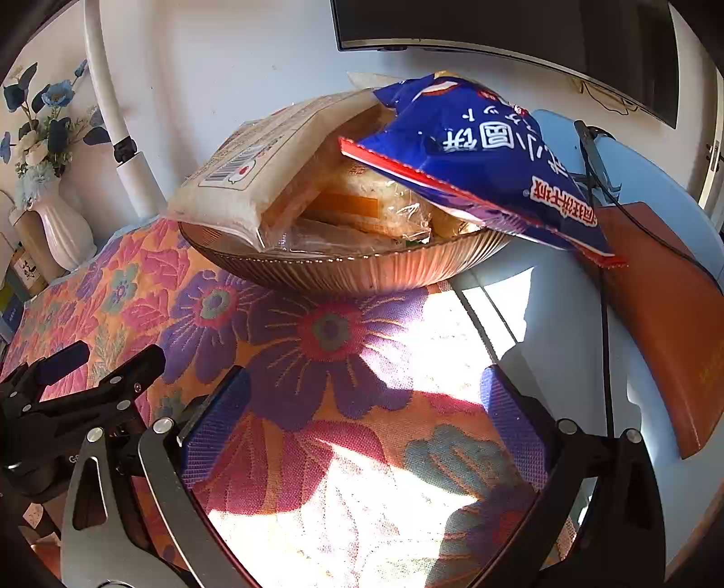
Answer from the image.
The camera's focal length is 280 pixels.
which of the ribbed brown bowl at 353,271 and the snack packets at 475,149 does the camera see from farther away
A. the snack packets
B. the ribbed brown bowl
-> B.
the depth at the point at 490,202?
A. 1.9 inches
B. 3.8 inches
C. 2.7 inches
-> C.
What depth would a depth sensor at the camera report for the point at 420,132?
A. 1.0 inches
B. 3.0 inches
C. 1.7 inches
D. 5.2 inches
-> B.
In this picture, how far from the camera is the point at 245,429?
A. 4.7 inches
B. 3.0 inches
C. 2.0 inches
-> A.
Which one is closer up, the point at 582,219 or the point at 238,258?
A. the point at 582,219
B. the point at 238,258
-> A.
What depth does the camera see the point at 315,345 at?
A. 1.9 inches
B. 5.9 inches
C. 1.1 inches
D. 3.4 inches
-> B.
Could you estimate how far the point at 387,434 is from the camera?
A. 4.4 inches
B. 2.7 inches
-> A.
